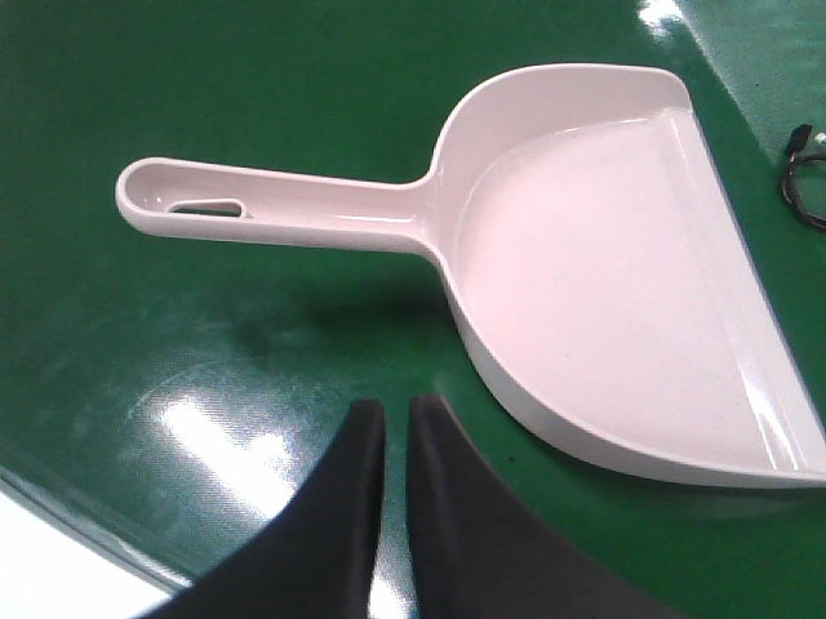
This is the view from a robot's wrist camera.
**Question:** What's the camera depth reading for the handle near (x=168, y=196)? (in mm)
**Answer:** 252

**Question:** width check, the handle near (x=168, y=196) vs 68 millimetres: is it wider
Write 1 for yes and 0 for no.
**Answer:** 0

**Question:** Compute the norm of the vector from the handle near (x=168, y=196) to the dustpan near (x=569, y=213). (in mm)
**Answer:** 203

**Question:** Check the length of the handle near (x=168, y=196). (in mm)
**Answer:** 118

**Question:** How far away from the viewer does the dustpan near (x=569, y=213) sit? (in mm)
**Answer:** 341

